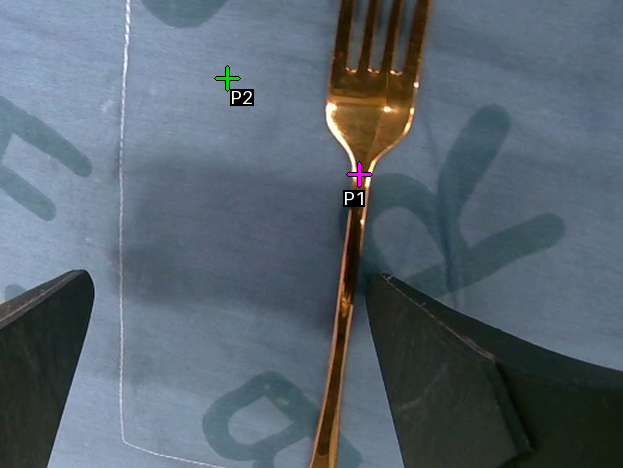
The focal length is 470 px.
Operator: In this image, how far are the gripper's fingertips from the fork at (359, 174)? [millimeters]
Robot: 52 millimeters.
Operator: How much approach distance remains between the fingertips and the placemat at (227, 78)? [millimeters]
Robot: Around 35 millimeters forward.
